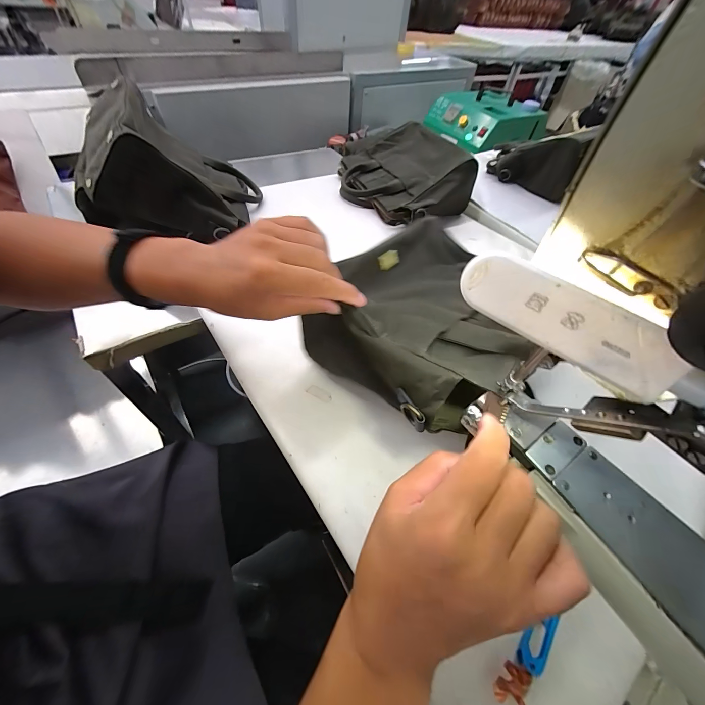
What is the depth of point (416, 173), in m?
0.608
